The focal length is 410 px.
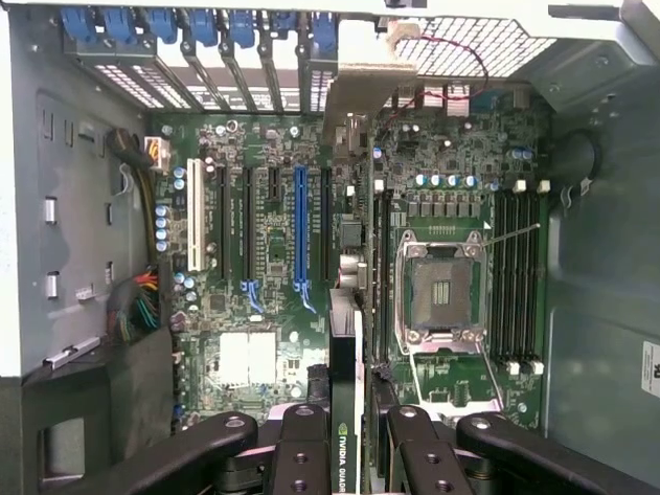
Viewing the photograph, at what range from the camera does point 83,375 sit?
0.21m

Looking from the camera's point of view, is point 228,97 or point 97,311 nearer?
point 97,311

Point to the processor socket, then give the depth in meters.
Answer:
[442, 293], 0.340 meters

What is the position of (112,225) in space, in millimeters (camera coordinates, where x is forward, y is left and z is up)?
(273, 145, 15)

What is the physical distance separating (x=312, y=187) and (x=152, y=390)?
0.613 ft

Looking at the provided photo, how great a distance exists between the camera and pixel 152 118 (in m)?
0.32

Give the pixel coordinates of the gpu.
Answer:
[347, 340]

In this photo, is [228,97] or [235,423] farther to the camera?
[228,97]

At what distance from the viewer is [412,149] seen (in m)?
0.33

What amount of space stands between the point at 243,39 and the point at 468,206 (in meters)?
0.21

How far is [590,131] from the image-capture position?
11.43 inches

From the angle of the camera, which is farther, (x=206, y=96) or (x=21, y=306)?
(x=206, y=96)

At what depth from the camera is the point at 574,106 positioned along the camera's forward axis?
0.907 feet

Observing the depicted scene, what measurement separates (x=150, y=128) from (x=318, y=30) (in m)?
0.18

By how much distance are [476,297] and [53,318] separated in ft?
0.97

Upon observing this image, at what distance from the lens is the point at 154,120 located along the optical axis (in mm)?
323

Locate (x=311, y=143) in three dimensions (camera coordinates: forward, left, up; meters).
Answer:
(0.331, 0.015, 0.083)

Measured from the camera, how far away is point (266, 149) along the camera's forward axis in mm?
329

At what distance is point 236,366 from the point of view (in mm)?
330
